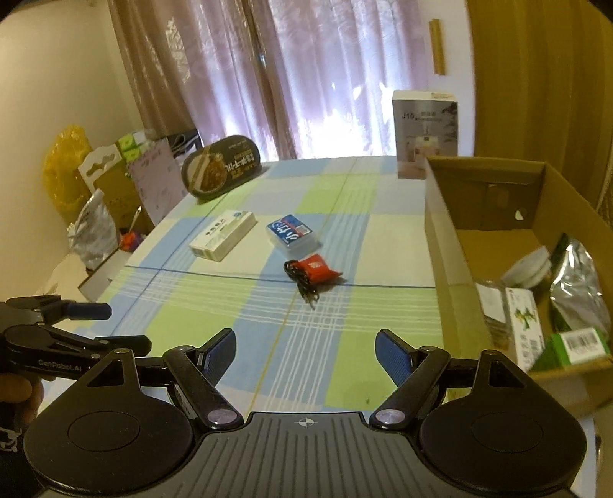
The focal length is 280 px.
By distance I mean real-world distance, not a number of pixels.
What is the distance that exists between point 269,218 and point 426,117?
1.236 ft

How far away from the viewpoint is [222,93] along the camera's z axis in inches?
55.40

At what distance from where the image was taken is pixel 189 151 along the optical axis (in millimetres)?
1493

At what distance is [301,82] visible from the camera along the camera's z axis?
132.0cm

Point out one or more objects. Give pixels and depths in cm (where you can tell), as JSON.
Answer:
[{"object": "silver foil bag", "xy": [581, 282]}, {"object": "oval instant-noodle tub", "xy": [222, 172], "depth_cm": 67.4}, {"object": "coiled black cable", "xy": [301, 279]}, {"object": "white medicine box", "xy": [224, 236], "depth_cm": 50.1}, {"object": "tall white appliance carton", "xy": [423, 134], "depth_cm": 50.3}, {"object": "blue label", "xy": [293, 235], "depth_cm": 45.1}]

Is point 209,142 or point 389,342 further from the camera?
point 209,142

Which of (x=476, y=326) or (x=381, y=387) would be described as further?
(x=381, y=387)

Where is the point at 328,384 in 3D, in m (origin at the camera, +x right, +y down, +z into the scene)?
(0.024, 0.127, 0.287)

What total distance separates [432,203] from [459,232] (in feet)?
0.407

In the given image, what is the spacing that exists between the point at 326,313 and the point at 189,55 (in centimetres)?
175.1

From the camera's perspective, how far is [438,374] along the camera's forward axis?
74mm

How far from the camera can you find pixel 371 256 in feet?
1.395

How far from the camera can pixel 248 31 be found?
1115 mm

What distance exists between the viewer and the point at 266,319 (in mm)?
373

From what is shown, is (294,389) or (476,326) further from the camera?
(294,389)

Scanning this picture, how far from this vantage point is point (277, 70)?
125.4cm

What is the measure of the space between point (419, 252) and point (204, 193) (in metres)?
0.513

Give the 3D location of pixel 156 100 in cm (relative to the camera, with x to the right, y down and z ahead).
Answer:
(-102.3, -113.2, 154.4)
